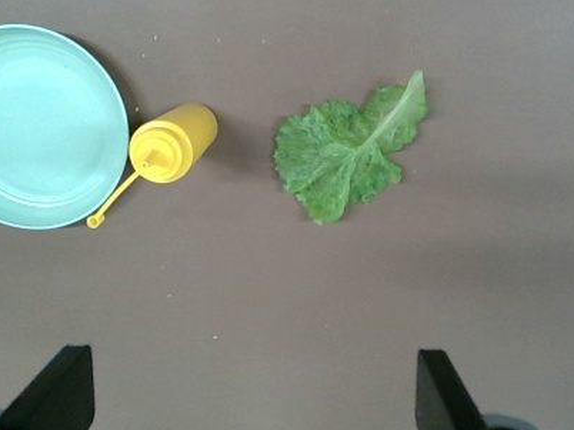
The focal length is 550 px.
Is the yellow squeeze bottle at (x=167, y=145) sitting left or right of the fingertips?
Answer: Left.
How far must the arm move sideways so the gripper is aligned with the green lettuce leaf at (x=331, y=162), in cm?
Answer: I'd say 4.9cm right.
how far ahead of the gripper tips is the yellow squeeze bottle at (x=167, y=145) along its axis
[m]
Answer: Approximately 0.241m.
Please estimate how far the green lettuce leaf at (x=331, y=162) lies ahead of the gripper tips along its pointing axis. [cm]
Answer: Something like 37.5cm.
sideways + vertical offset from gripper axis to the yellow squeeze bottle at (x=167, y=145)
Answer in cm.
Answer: Move 7.9cm left and 4.4cm up.
